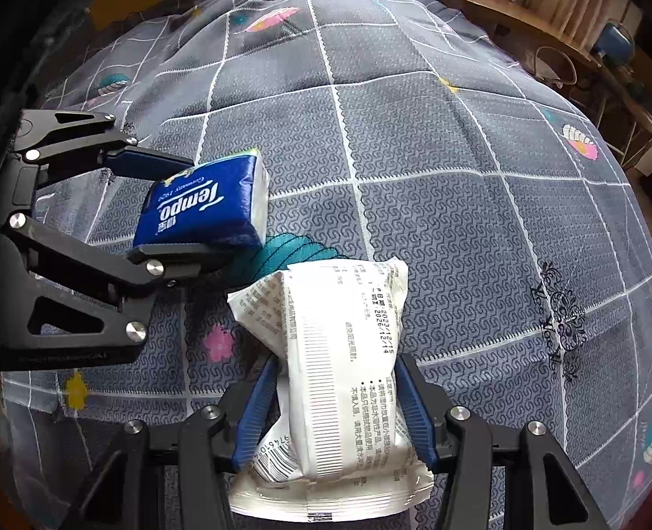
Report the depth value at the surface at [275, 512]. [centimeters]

roughly 7 centimeters

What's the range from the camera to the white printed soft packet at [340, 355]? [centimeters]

roughly 9 centimeters

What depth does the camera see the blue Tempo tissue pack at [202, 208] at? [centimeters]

roughly 13 centimeters

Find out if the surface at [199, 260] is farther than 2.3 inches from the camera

yes

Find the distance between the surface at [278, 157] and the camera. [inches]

roughly 7 inches

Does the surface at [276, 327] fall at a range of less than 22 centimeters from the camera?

yes

